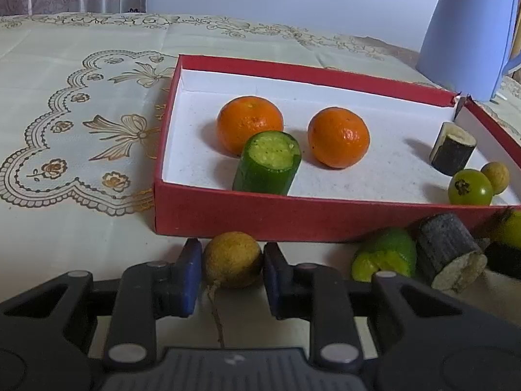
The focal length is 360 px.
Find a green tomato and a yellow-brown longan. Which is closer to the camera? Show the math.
Green tomato: at (469, 187), depth ≈ 21.2 cm
Yellow-brown longan: at (233, 258), depth ≈ 14.5 cm
Compare the depths: 14.5 < 21.2
Closer: yellow-brown longan
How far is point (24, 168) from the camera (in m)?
0.209
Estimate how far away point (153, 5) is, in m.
1.260
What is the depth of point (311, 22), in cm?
113.5
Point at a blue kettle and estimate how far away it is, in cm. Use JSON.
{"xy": [482, 29], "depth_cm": 44.3}
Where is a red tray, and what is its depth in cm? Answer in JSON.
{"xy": [293, 216], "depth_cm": 17.5}
